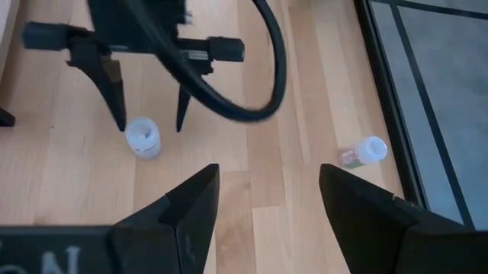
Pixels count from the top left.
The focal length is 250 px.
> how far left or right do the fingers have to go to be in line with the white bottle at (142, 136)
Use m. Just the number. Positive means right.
-0.114
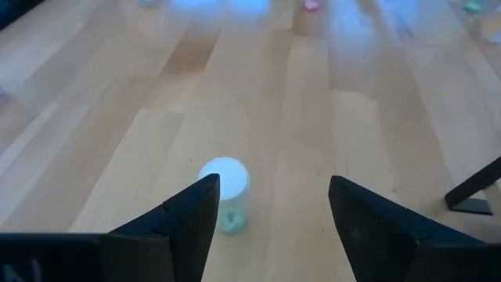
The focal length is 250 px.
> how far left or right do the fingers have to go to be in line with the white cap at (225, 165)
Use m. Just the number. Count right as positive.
-0.026
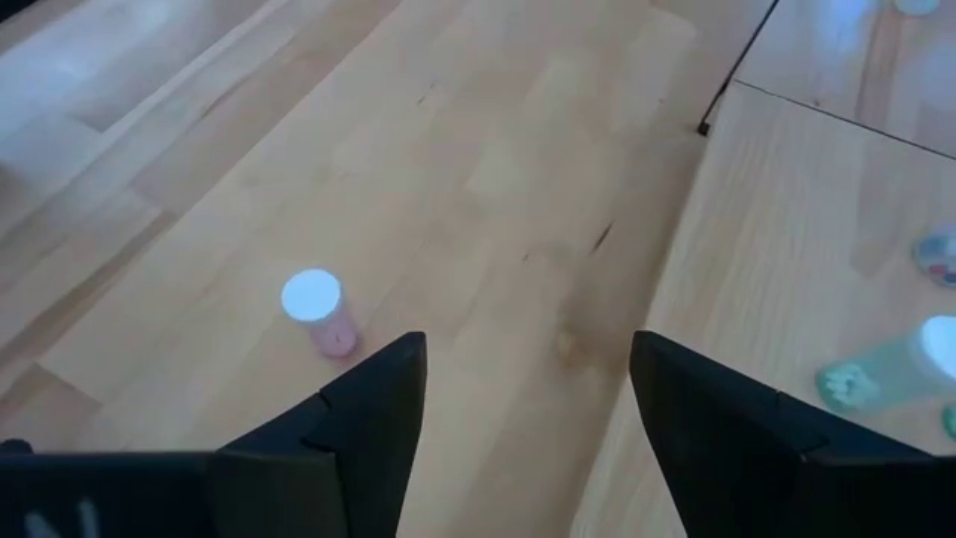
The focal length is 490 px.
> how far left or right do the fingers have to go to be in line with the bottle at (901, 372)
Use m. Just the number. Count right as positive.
+0.155
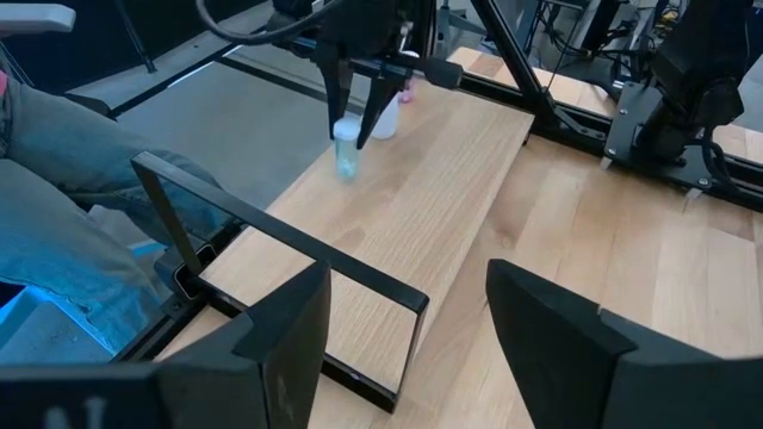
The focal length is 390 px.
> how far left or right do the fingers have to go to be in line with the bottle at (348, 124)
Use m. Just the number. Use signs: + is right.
-0.045
